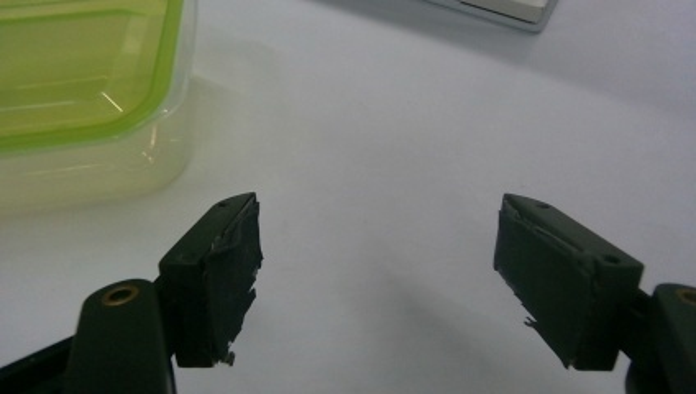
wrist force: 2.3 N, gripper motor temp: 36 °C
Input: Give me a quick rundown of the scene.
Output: Two black gripper fingers with worn, ragged inner pads are open over a pale, mostly bare surface. A clear container with a green lid is partly in view at the top left. The edge of a whitish-grey object shows at the top.
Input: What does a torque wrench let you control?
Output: How tightly a fastener is turned.
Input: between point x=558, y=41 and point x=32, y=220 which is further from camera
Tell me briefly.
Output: Point x=558, y=41 is deeper.
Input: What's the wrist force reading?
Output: The wrist force reads 2.3 N.
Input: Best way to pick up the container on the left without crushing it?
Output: Grip opposite sides gently, keep it level.
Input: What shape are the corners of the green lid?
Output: The corner in view is rounded.
